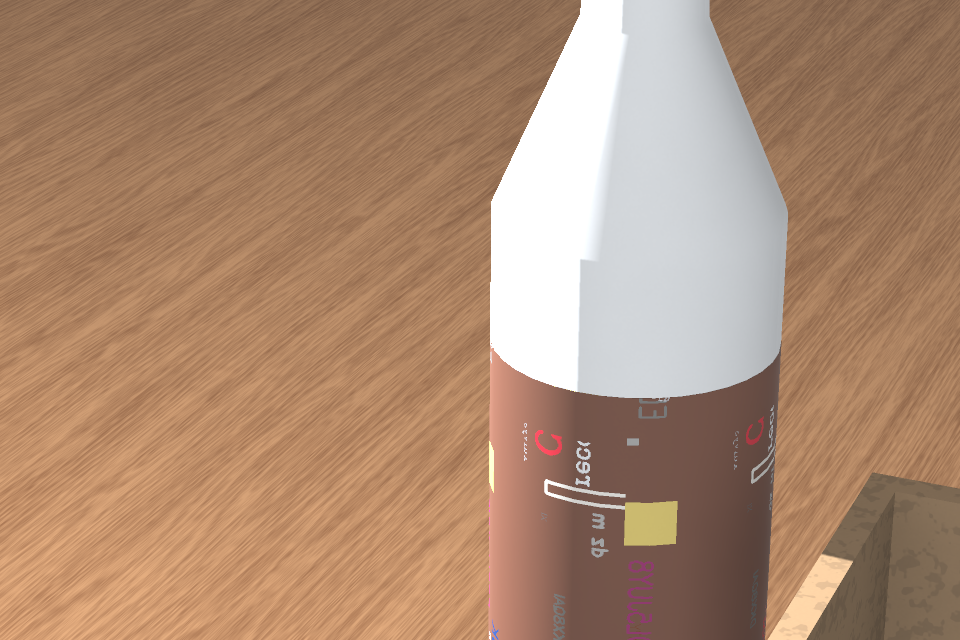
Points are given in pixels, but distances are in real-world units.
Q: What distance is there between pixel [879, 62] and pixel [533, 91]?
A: Approximately 0.57 m.
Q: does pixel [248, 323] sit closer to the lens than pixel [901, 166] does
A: yes
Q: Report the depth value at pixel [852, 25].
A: 4.22 m, roughly.
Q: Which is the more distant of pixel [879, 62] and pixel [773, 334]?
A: Pixel [879, 62] is the farther one.
